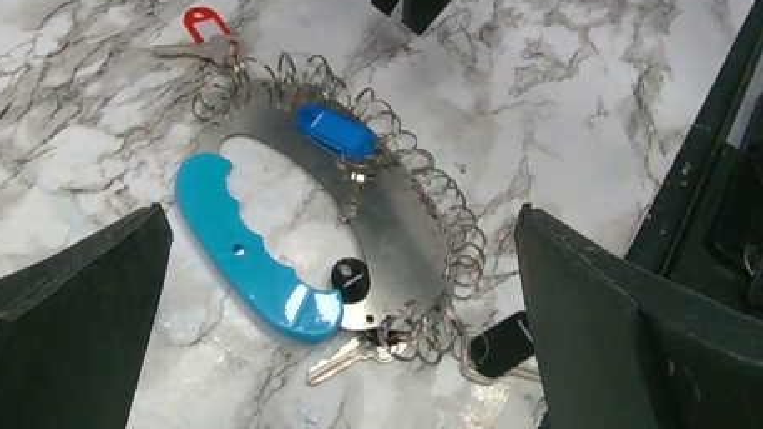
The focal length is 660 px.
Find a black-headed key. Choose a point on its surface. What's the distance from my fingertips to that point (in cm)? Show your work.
Where the fingertips would meet: at (340, 225), depth ≈ 14.9 cm
Black-headed key: at (503, 348), depth ≈ 32.7 cm
Ahead = object depth - fingertip depth = 32.7 - 14.9 = 17.8 cm
Right of the fingertips ≈ 7.4 cm
Down from the fingertips ≈ 8.4 cm
Straight-line distance = √(ahead² + right² + down²) = √(17.8² + 7.4² + 8.4²) = 21.0 cm
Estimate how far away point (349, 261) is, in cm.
33.1
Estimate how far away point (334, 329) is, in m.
0.303
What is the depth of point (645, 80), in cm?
49.4
